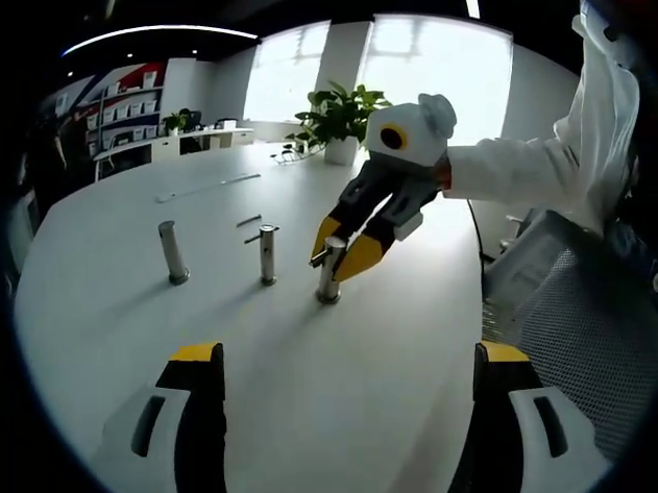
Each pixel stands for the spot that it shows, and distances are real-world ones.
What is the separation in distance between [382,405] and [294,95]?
3.735 metres

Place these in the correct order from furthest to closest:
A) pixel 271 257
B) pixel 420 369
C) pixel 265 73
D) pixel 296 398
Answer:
1. pixel 265 73
2. pixel 271 257
3. pixel 420 369
4. pixel 296 398

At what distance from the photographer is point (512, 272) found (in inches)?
9.80

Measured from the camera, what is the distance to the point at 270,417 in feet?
0.365

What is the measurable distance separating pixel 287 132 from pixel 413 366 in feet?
11.801

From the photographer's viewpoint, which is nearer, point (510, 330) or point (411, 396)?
point (411, 396)

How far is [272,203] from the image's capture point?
41.1 centimetres

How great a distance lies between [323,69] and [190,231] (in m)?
3.127

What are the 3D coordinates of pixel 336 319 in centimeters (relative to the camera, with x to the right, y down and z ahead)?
(0.6, 6.8, 19.9)

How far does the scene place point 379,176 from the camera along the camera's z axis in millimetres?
216

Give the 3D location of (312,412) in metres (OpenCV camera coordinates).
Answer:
(-0.014, 0.113, 0.120)

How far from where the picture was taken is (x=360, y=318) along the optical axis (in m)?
0.203

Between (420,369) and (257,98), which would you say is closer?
(420,369)

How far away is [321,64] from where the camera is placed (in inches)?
89.89

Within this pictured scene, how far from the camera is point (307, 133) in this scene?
75.8cm

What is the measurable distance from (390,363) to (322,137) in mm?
793

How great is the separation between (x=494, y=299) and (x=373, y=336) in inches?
8.98

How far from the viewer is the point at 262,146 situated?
108.5 cm

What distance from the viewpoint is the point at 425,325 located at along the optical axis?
0.202 m

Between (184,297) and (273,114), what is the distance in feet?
12.694

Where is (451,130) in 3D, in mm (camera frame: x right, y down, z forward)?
(107, -105, 157)

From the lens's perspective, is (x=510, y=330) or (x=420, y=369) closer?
(x=420, y=369)

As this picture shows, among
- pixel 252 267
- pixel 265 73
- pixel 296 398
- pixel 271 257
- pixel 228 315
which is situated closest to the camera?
pixel 296 398
